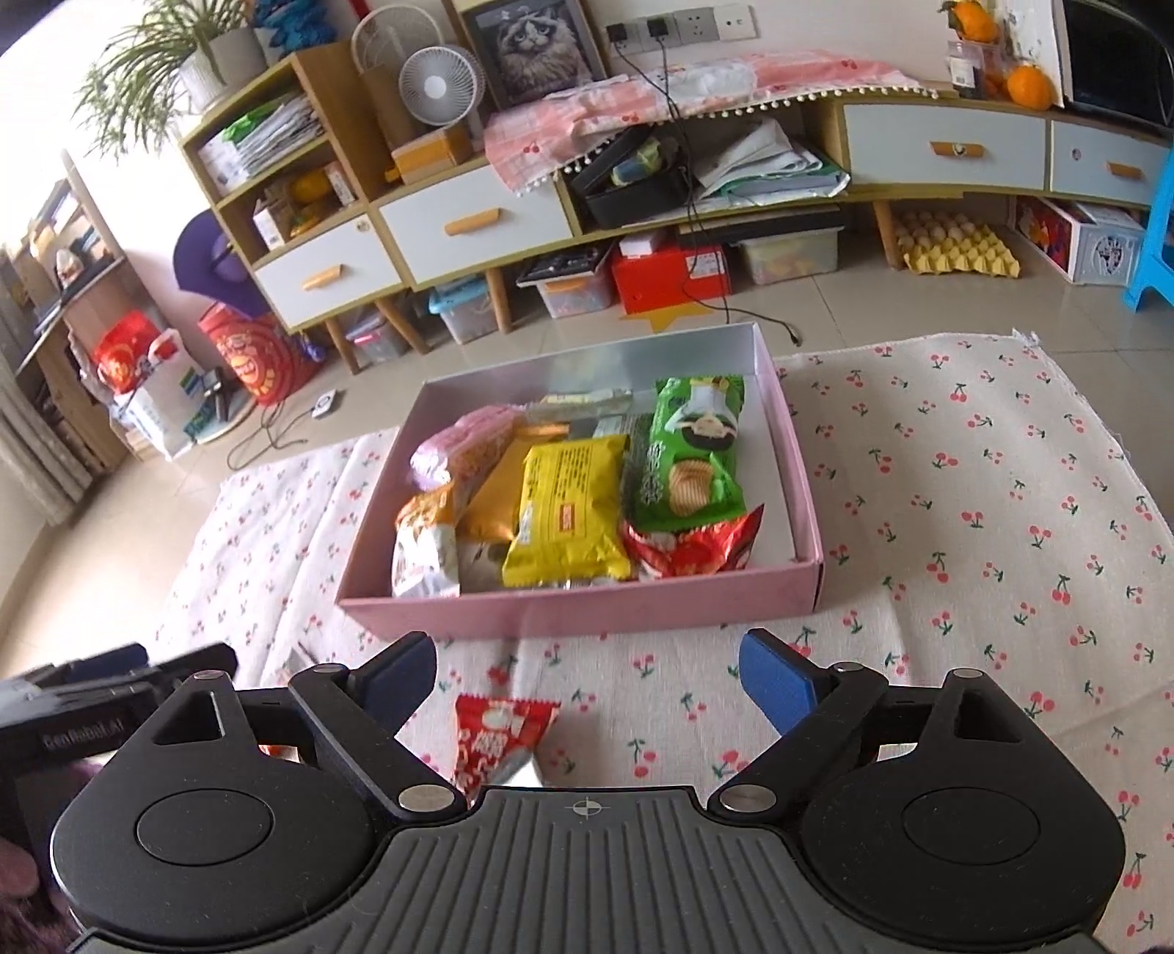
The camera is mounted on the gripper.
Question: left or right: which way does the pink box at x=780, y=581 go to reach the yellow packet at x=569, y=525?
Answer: left

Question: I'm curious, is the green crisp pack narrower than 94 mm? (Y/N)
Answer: Y

